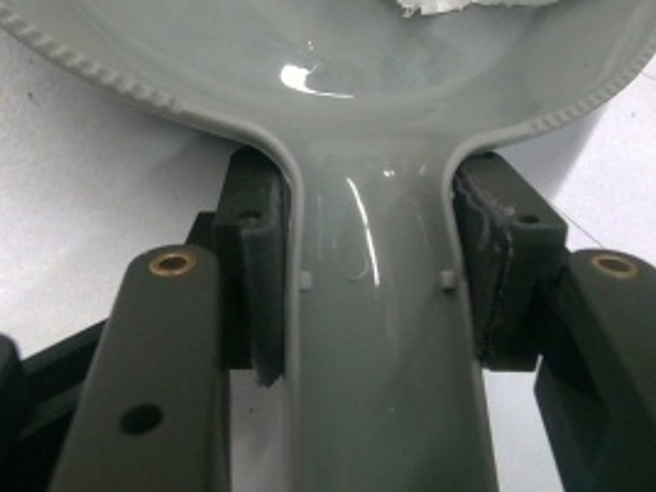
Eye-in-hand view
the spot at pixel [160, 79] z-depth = 10.3 cm
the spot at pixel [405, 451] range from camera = 7.8 cm
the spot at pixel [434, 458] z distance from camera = 7.7 cm
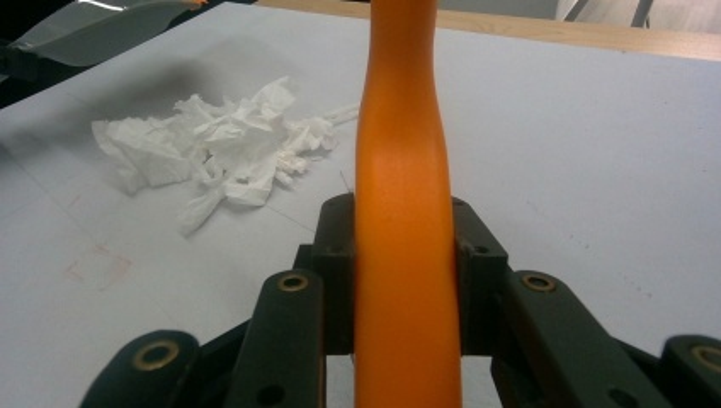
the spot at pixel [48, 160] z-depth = 35.5 cm
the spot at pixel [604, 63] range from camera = 32.0 cm
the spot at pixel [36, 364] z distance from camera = 20.6 cm
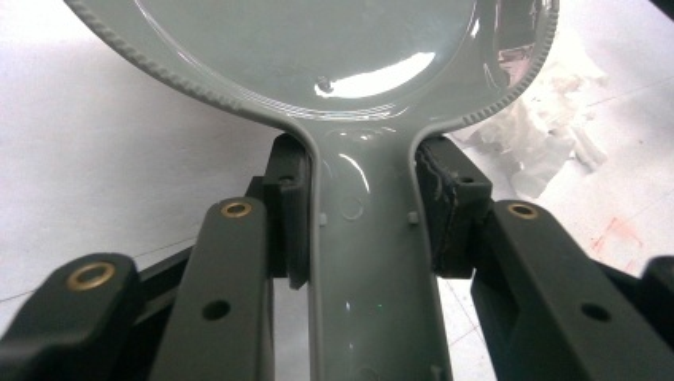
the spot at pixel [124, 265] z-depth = 6.0 cm
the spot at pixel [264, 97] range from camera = 10.7 cm
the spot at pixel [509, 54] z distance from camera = 12.8 cm
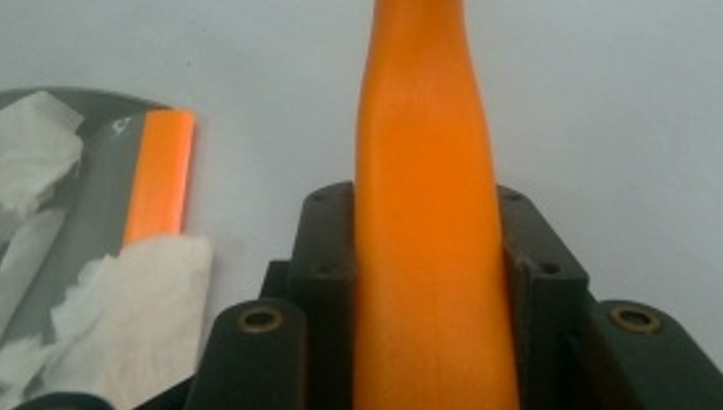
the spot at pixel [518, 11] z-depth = 20.6 cm
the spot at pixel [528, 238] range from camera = 8.7 cm
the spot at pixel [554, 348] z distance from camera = 7.8 cm
